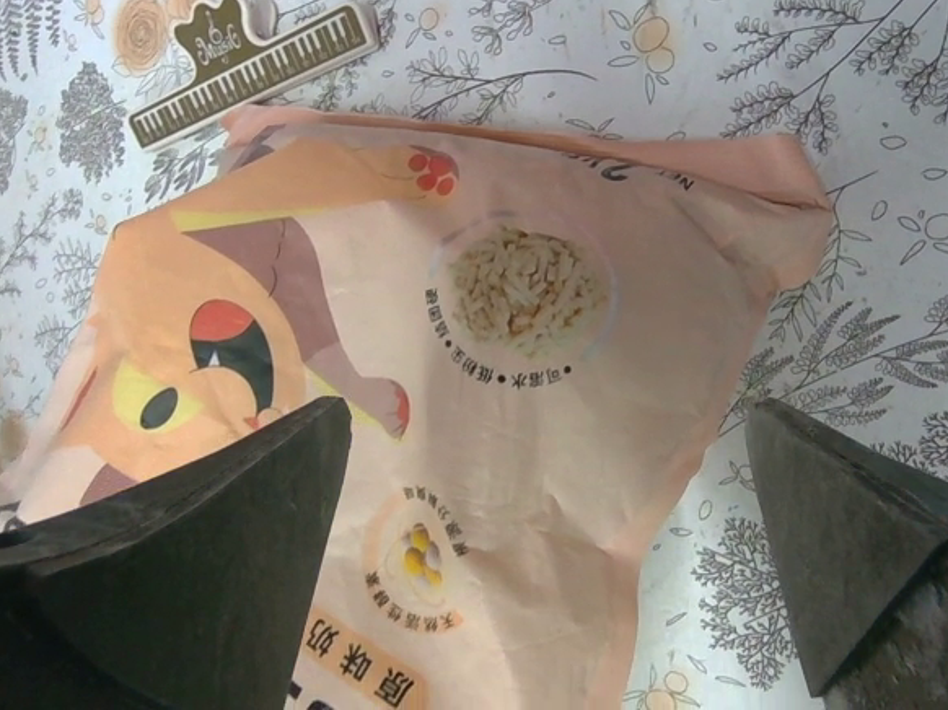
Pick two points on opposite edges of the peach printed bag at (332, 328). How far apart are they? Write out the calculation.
Real size ≈ 17.5 cm
Endpoints: (116, 230), (682, 487)
Size in the image = sqrt((682 - 116)^2 + (487 - 230)^2) = 622 px
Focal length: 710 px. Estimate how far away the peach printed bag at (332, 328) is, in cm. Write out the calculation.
Depth = focal length * real size / size in the image = 710 * 17.5 / 622 = 20.0 cm
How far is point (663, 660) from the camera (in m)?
0.252
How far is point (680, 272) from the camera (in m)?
0.192
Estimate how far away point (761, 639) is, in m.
0.236
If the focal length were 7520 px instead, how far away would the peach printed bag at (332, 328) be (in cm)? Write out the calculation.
Depth = focal length * real size / size in the image = 7520 * 17.5 / 622 = 211.6 cm
